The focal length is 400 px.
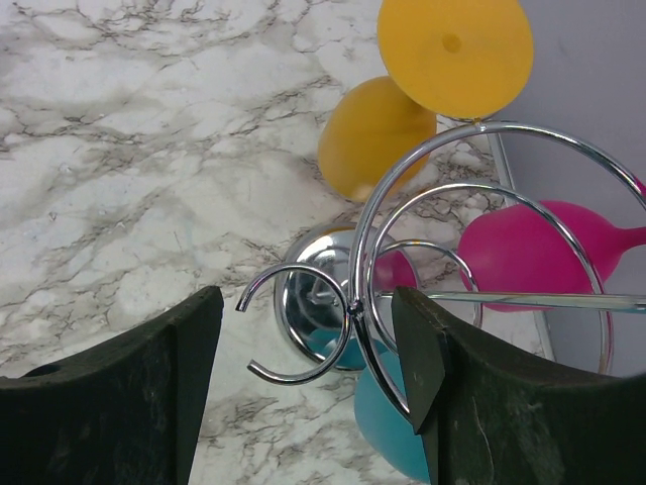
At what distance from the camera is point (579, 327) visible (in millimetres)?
450

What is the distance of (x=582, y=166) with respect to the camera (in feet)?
1.34

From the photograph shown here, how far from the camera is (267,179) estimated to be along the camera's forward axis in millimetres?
398

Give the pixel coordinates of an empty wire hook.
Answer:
(348, 328)

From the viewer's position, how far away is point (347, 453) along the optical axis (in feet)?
1.25

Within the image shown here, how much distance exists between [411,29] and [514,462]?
0.17 metres

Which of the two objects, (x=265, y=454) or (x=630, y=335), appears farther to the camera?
(x=630, y=335)

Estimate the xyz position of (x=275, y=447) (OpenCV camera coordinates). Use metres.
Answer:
(-0.046, 0.188, 0.367)

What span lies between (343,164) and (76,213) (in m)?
0.25

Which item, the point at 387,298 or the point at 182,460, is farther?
the point at 387,298

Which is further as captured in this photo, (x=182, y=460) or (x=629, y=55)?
(x=629, y=55)

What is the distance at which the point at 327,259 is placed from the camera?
38.1cm

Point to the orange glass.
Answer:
[389,136]

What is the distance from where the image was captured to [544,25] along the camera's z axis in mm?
416

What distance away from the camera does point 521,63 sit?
18.2 centimetres

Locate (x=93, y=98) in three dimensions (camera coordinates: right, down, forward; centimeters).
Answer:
(-22.0, -13.8, 37.3)

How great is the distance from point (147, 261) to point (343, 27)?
1.059ft

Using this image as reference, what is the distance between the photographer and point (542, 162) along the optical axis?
45.8cm

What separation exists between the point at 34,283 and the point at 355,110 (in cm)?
31.1
